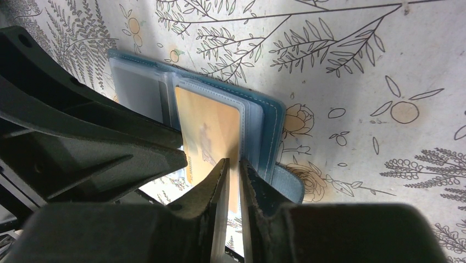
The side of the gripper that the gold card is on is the left.
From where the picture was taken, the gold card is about 6 inches away.
